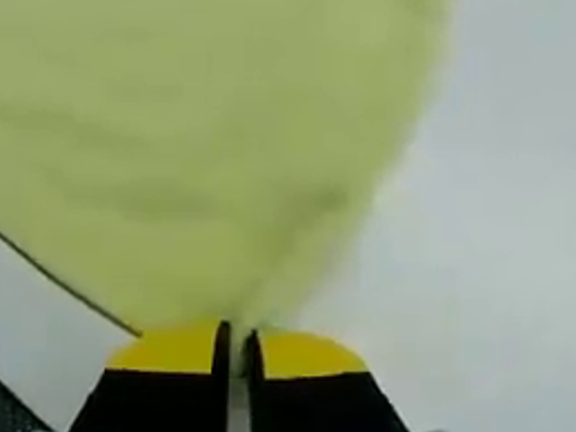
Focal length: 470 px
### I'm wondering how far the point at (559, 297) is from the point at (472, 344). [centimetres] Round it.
Around 3cm

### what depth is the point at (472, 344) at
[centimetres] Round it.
Around 13cm

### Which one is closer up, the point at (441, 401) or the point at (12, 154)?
The point at (441, 401)

